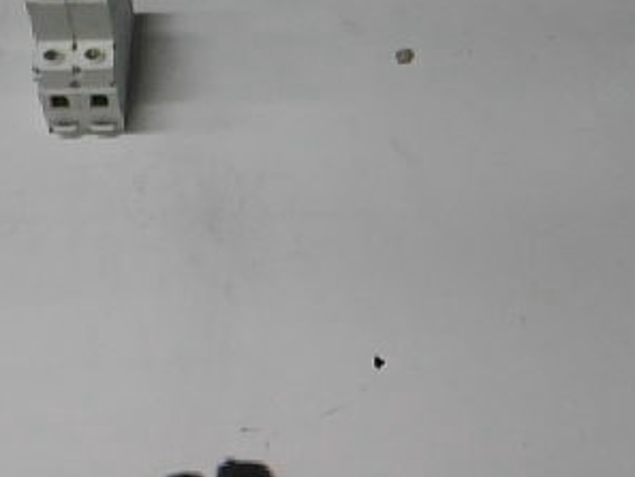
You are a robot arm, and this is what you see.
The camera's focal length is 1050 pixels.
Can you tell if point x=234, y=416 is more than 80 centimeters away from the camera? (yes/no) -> no
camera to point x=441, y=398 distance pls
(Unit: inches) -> about 15.7 inches
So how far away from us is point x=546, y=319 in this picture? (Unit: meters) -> about 0.422 meters
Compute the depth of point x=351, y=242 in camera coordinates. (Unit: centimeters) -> about 44.1 centimeters
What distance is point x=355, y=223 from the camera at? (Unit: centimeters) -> about 44.7 centimeters
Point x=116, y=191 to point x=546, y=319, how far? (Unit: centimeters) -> about 18.7 centimeters
